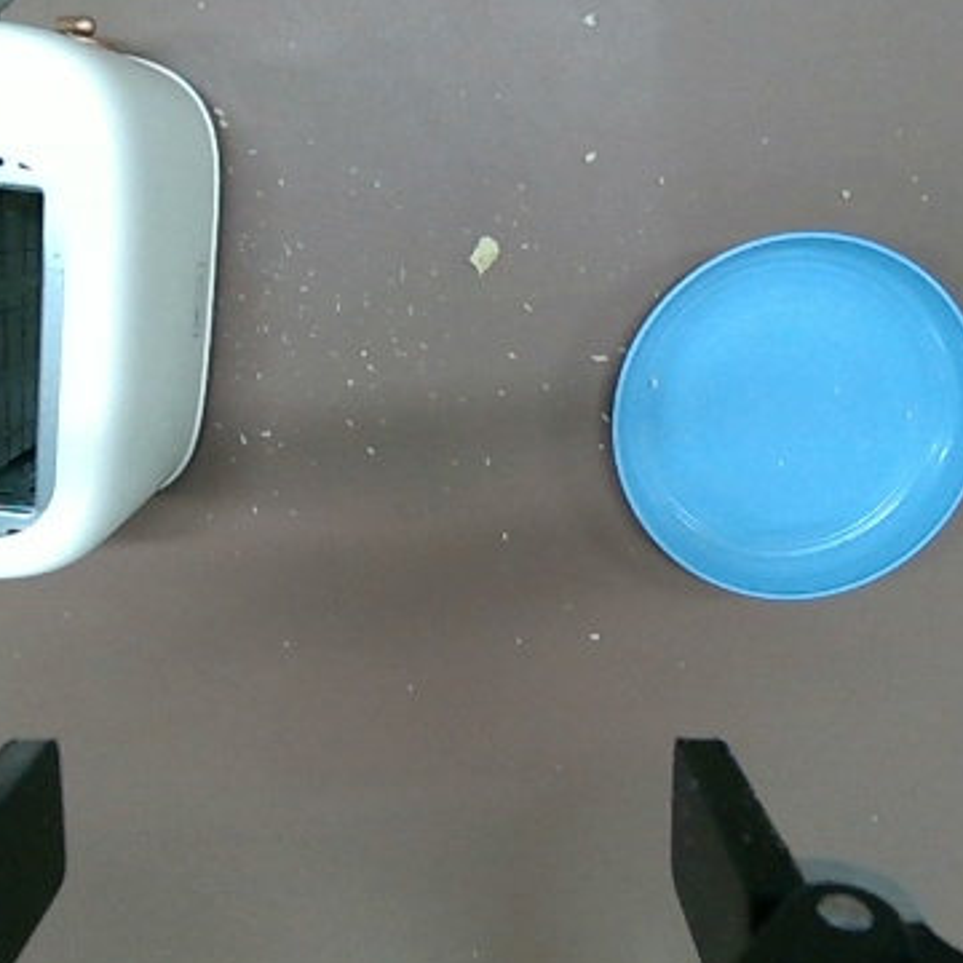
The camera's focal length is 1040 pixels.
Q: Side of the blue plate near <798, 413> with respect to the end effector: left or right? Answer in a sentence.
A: Relative to the end effector, the blue plate near <798, 413> falls on the right.
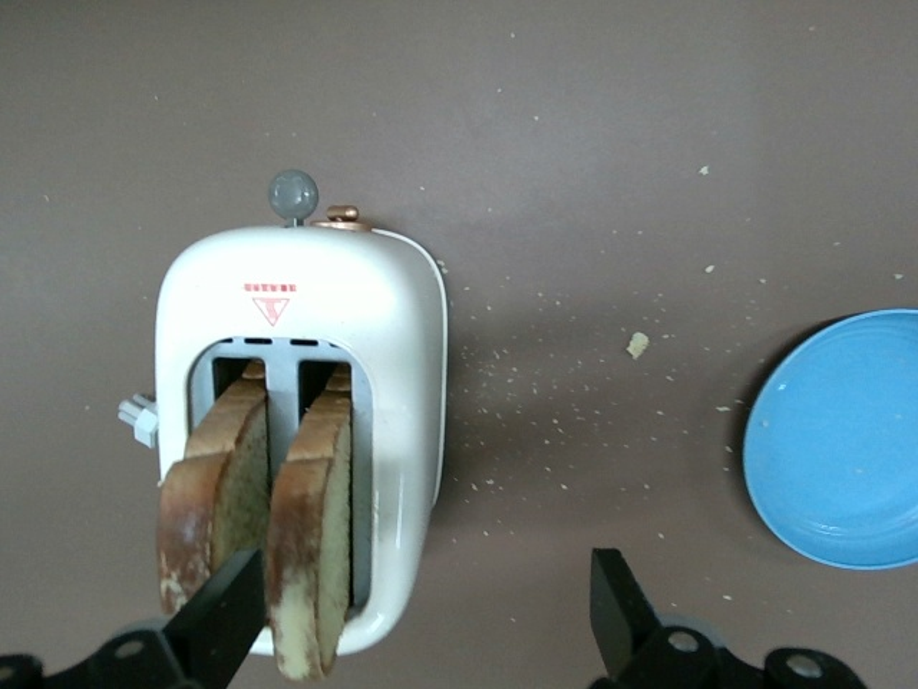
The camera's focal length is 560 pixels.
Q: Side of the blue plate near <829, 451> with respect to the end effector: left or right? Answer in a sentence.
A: Relative to the end effector, the blue plate near <829, 451> falls on the right.
